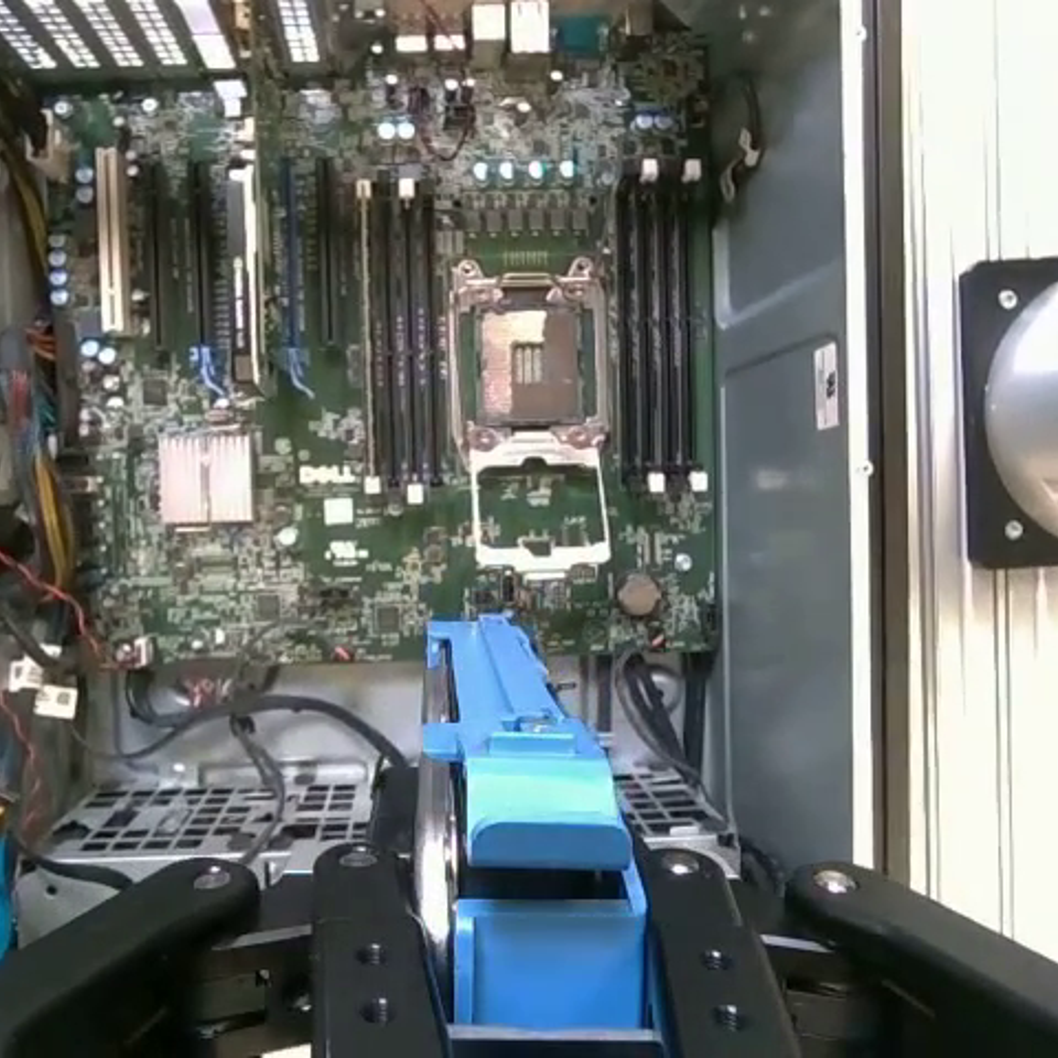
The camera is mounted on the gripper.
Estimate how far from the lens the motherboard at pixel <382, 307> is.
A. 11 inches
B. 17 inches
C. 26 inches
B
5 inches: is the motherboard at pixel <382, 307> wider than that?
A. No
B. Yes
B
